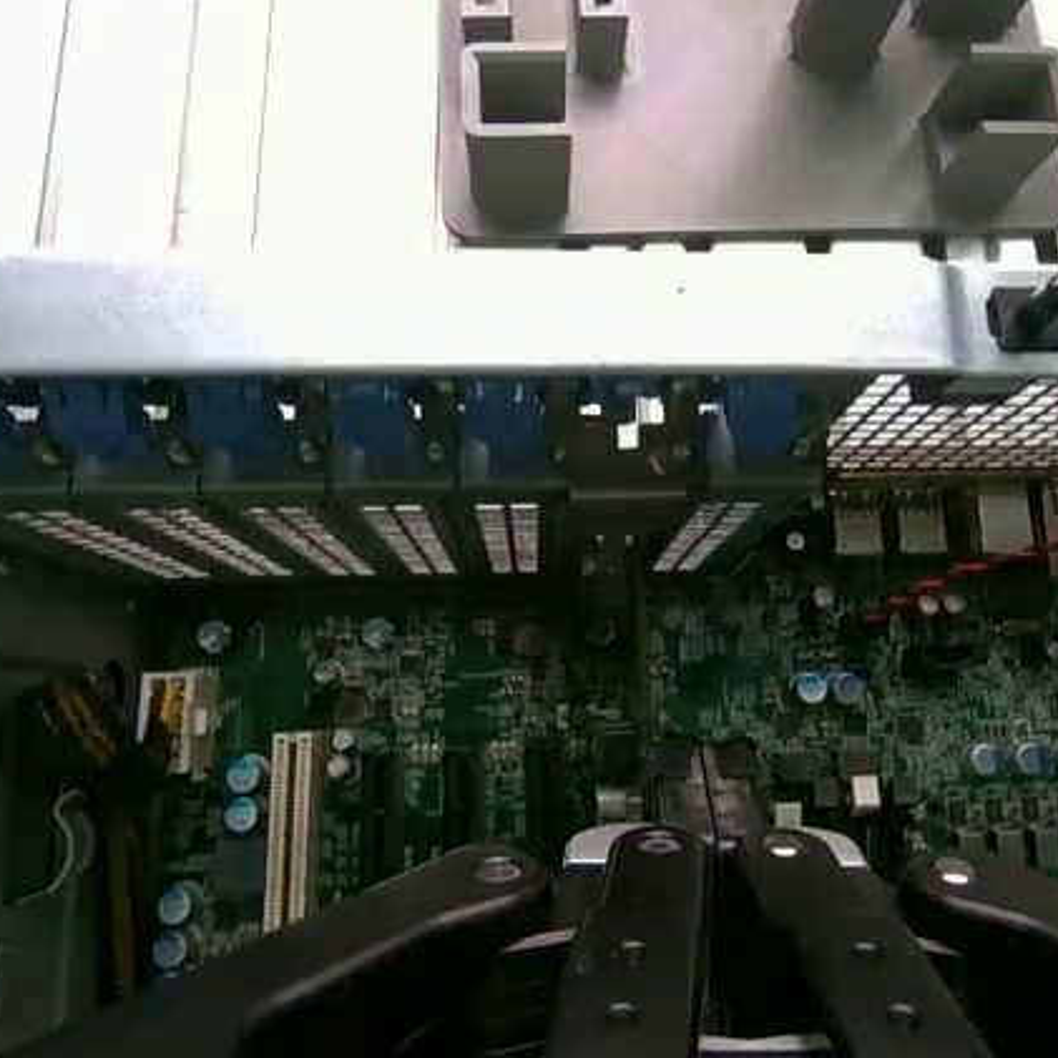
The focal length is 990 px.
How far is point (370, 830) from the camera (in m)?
0.246
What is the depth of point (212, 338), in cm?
12.2
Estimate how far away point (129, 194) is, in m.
0.307
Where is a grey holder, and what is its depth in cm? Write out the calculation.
Position in the image: (1001, 116)
Edge pixels: (947, 84), (1041, 164)
Span in the image = √((1041 − 947)² + (164 − 84)²) = 123 px
Physical span ≈ 3.8 cm
Distance from the camera = focal length × physical span / span in the image = 990 × 3.8 / 123 = 30.6 cm
